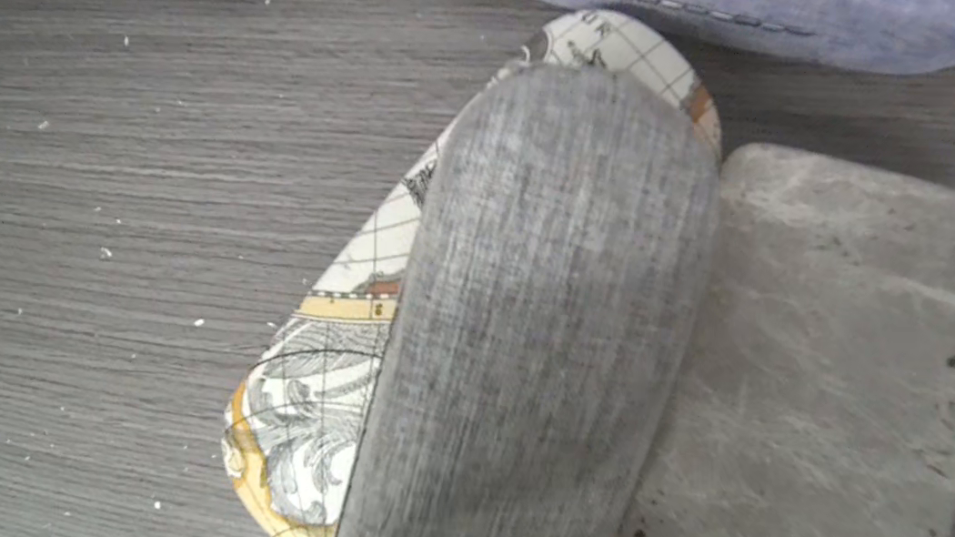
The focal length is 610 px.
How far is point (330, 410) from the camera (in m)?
0.150
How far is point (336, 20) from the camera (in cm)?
19.8
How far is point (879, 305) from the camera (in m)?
0.127
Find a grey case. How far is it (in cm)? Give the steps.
Pixel: (502, 404)
Edge pixels: (371, 397), (642, 470)
Apparent size = sqrt((642 - 371)^2 + (470 - 397)^2) = 281 px
Actual size ≈ 5.4 cm
Distance = focal length * actual size / apparent size = 610 * 5.4 / 281 = 11.7 cm
